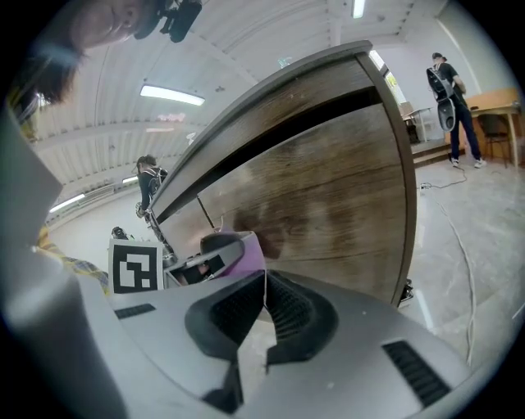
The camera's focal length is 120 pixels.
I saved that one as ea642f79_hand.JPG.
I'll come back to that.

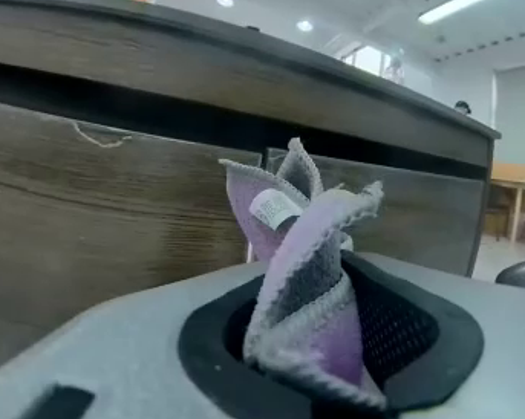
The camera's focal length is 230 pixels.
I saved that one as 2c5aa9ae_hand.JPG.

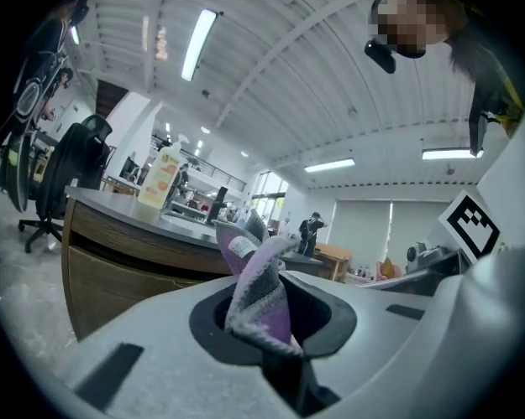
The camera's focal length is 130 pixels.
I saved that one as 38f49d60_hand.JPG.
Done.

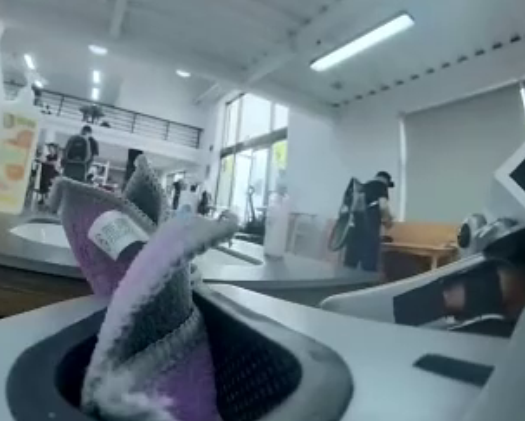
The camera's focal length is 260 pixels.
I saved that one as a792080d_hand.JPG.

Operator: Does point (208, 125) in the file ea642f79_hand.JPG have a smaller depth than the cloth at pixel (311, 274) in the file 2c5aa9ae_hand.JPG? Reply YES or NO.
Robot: NO
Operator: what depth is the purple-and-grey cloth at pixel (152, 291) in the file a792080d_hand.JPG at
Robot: 2.7 in
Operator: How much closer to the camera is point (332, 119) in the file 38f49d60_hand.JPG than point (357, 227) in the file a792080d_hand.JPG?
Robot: 46.8 in
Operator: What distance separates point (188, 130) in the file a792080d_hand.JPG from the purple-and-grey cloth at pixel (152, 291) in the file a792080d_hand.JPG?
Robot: 185.3 in
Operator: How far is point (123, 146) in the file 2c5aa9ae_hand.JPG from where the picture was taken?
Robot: 6.5 in
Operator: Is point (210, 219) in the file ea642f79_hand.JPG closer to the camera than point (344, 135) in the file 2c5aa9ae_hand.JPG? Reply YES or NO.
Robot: NO
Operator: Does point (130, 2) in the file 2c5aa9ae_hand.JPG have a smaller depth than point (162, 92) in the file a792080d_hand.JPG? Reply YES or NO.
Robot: YES
